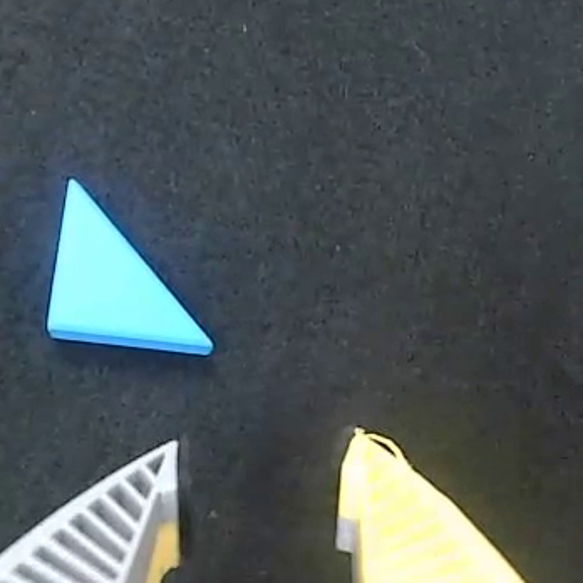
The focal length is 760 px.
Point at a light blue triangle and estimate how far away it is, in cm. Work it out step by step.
Pixel: (114, 283)
Edges: (54, 338), (145, 262)
Size in the image = sqrt((145 - 54)^2 + (338 - 262)^2) = 119 px
True size ≈ 2.5 cm
Depth = focal length * true size / size in the image = 760 * 2.5 / 119 = 16.0 cm
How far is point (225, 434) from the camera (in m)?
0.162
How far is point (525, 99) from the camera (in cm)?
19.2
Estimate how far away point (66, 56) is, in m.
0.179
